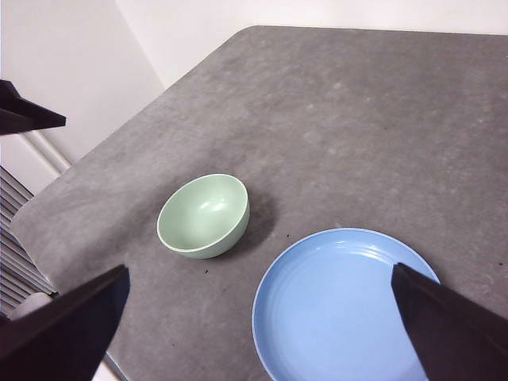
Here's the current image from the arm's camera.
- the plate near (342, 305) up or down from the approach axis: down
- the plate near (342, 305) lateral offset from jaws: right 9 centimetres
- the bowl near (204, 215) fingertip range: 45 centimetres
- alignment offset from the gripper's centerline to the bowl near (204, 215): left 9 centimetres / down 17 centimetres
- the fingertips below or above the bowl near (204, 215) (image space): below
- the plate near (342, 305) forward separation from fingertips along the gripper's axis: 22 centimetres
